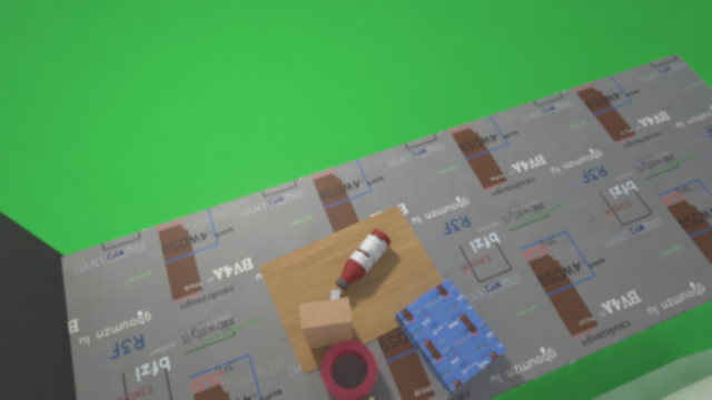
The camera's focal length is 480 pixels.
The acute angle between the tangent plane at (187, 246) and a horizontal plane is 0 degrees.
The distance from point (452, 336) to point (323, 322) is 0.290 meters.
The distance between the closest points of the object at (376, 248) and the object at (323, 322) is 0.061 meters.
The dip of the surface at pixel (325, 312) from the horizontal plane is 0 degrees.
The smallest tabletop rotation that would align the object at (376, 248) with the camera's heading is 38 degrees.
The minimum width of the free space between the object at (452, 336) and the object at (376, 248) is 0.114 meters.
